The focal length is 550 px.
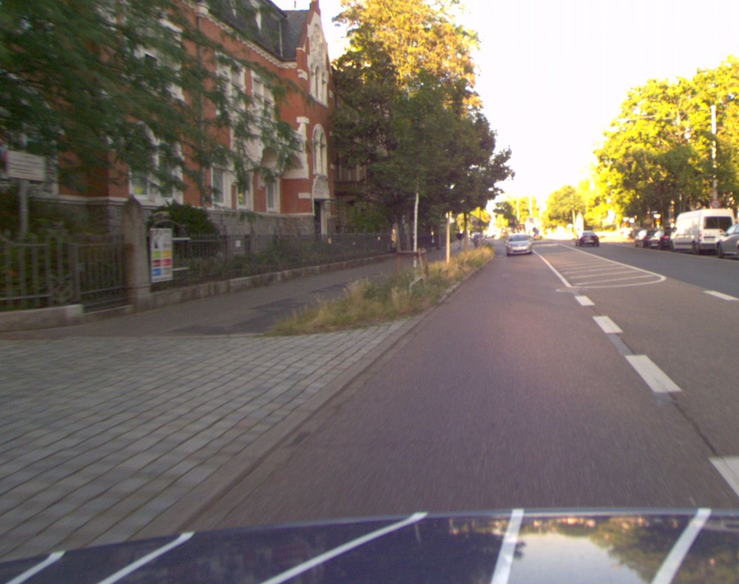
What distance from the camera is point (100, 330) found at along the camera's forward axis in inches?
406

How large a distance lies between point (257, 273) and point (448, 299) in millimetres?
6917

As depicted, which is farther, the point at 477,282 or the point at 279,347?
the point at 477,282

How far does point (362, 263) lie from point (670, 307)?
16579 millimetres

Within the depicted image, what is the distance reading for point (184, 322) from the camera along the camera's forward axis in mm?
10893

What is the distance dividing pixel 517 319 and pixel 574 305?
112 centimetres

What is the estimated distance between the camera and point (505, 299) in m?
12.9

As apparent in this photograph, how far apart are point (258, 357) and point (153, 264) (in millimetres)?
4773

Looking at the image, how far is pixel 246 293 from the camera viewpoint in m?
15.0

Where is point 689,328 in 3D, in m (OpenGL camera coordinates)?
(4.51, -0.56, -6.99)

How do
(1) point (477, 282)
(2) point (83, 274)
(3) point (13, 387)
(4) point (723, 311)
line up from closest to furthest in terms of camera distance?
1. (3) point (13, 387)
2. (4) point (723, 311)
3. (2) point (83, 274)
4. (1) point (477, 282)

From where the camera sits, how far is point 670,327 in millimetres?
7131

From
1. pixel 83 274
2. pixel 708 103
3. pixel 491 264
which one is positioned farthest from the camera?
pixel 708 103

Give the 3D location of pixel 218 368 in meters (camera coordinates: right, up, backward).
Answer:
(-1.62, -0.87, -7.42)

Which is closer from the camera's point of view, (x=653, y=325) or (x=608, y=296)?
(x=653, y=325)

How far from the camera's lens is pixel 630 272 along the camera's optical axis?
1507cm

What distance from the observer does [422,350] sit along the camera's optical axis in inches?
315

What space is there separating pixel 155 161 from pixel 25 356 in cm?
383

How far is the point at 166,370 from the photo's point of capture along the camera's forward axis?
7.46 meters

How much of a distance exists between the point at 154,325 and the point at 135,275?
1.06 m

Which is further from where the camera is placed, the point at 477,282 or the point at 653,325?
the point at 477,282

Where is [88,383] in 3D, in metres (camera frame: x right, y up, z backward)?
(-2.76, -0.91, -6.96)

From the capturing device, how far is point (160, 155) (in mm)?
10641
